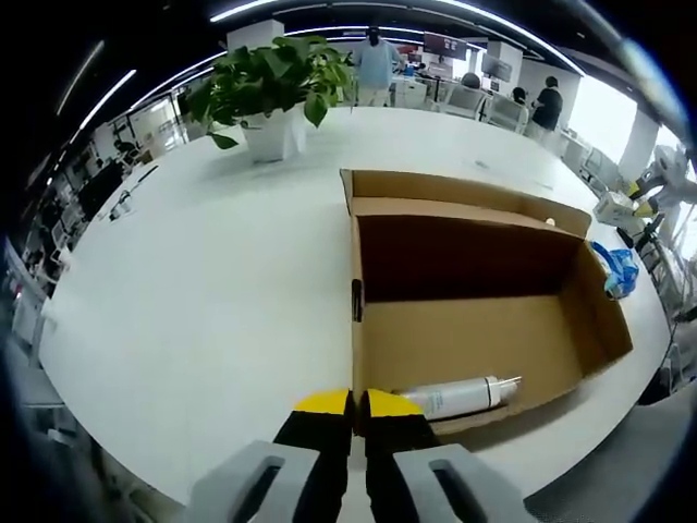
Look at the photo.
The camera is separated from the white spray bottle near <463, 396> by 5.9 in.
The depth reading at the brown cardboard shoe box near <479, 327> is 8.2 in.
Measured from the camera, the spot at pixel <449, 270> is 8.2 in away.
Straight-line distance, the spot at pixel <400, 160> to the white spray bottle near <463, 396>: 17.3 in.
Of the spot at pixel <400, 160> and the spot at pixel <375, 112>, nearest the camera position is the spot at pixel <400, 160>.
